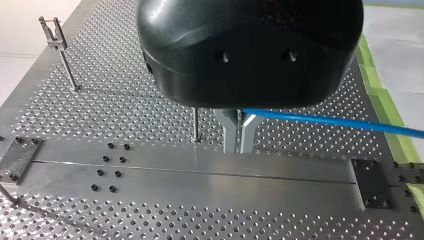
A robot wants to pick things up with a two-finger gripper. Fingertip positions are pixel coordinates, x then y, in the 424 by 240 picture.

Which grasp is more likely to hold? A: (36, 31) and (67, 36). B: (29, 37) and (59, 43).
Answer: A

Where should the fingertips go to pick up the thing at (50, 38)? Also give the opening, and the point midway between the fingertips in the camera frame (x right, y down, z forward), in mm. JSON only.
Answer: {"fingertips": [[36, 31], [71, 32]], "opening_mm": 67, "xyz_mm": [-302, -178, 575]}

